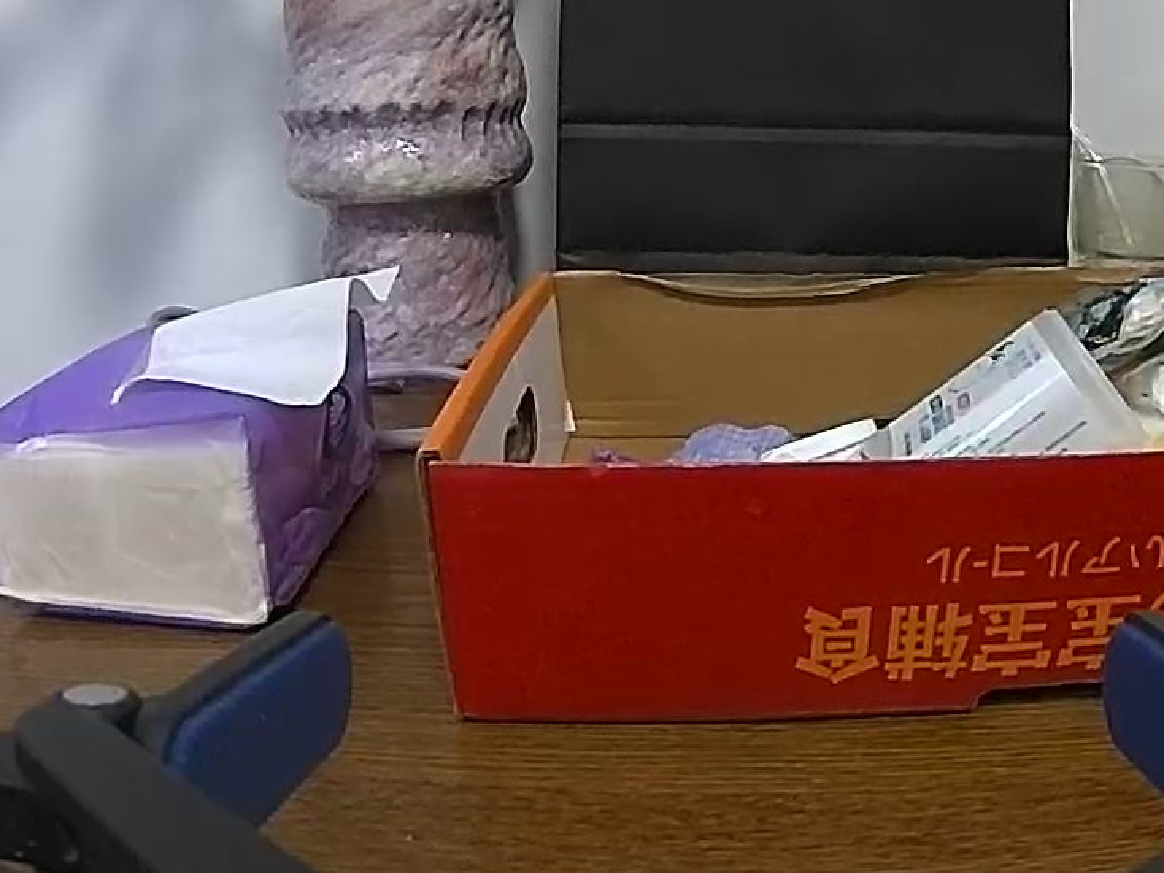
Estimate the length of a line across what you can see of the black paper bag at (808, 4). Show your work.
Actual span ≈ 25.2 cm
Edge pixels: (559, 4), (1069, 4)
Span in pixels = 1069 - 559 = 510 px
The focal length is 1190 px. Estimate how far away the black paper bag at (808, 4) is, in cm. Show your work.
Depth = focal length × actual span / span in pixels = 1190 × 25.2 / 510 = 58.8 cm
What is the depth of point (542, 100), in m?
0.679
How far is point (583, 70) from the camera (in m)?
0.574
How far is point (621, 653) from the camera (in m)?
0.280
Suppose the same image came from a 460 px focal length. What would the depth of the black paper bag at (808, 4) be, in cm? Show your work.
Depth = focal length × actual span / span in pixels = 460 × 25.2 / 510 = 22.7 cm
